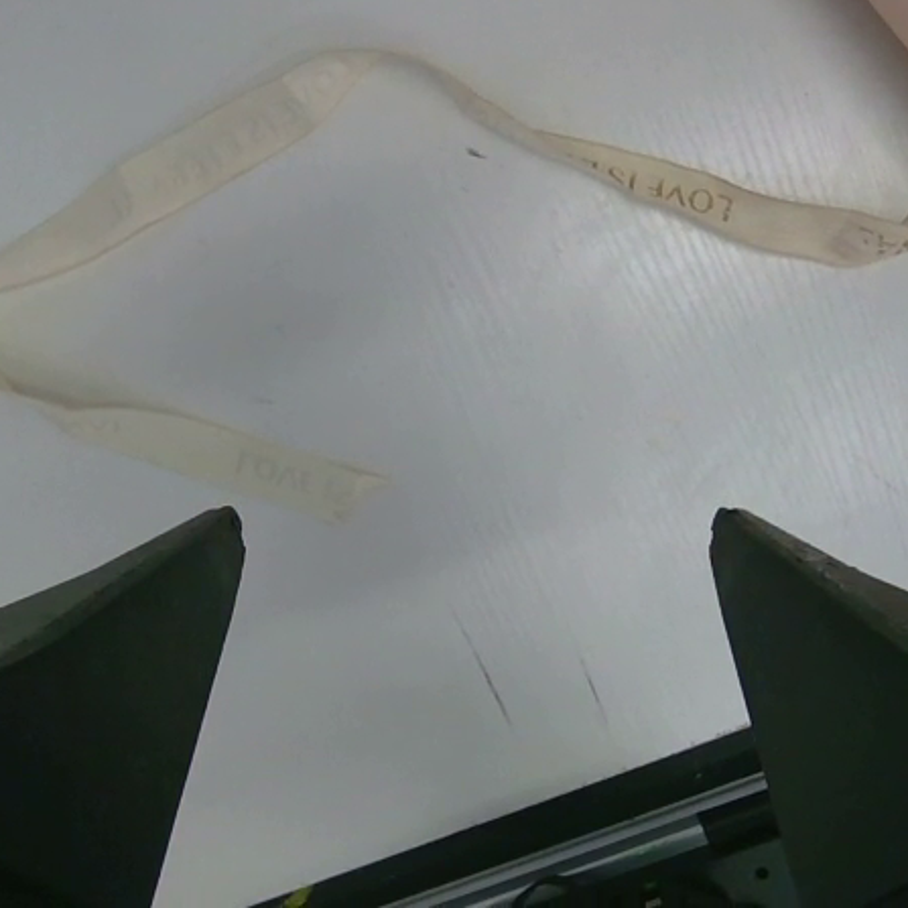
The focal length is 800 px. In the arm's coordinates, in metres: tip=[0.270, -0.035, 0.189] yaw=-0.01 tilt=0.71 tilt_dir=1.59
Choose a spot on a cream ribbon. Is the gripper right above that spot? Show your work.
Cream ribbon: at (258, 124)
Spot straight below the gripper: (490, 398)
Offset right in the image ~ -0.090 m
Offset up in the image ~ 0.107 m
Image right, in the arm's axes = (cos(yaw), sin(yaw)) = (cos(-0.01), sin(-0.01)) = (1.000, -0.010)
Image up, in the arm's axes = (-sin(yaw), cos(yaw)) = (0.010, 1.000)
Move = offset right * image right + offset up * image up = -0.090 * (1.000, -0.010) + 0.107 * (0.010, 1.000) = (-0.089, 0.108) m
Target = tip + move = (0.270, -0.035) + (-0.089, 0.108) = (0.181, 0.073) m
Distance to move = sqrt((-0.089)**2 + 0.108**2) = 0.140 m
Lined up (within 0.02 m)? 0.140 >= 0.02, so no
